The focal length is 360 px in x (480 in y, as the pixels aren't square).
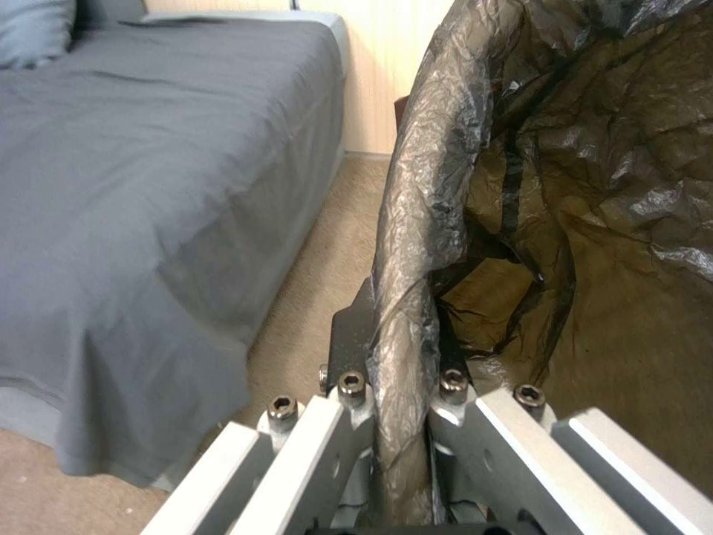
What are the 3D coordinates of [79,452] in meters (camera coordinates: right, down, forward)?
(-0.226, 0.109, 0.294)

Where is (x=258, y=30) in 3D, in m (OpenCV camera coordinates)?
(-0.192, -0.364, 0.719)

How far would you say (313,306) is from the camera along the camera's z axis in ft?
2.159

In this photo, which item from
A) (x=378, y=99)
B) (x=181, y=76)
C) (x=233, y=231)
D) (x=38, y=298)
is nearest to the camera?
(x=38, y=298)

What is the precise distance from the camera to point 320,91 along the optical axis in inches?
26.19

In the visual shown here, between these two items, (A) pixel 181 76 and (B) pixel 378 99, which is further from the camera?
(B) pixel 378 99

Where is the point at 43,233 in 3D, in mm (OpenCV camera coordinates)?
(-285, -28, 328)

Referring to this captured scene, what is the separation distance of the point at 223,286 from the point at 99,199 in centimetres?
13.4

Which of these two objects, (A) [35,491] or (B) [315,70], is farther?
(B) [315,70]

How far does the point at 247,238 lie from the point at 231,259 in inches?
1.52

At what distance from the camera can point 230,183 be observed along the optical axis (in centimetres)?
41.4

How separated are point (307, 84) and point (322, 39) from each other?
0.136 meters

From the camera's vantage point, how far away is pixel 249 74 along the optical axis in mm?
565

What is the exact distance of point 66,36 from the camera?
706 millimetres

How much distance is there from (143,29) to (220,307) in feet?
2.134

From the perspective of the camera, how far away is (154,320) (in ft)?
1.026

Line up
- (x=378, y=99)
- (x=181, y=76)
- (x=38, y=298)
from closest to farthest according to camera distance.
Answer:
1. (x=38, y=298)
2. (x=181, y=76)
3. (x=378, y=99)

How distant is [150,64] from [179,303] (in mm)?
455

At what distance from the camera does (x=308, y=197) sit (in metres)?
0.632

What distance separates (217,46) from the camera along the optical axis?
26.31 inches

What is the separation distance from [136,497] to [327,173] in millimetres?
514

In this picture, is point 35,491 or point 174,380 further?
point 35,491

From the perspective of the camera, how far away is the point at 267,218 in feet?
1.611
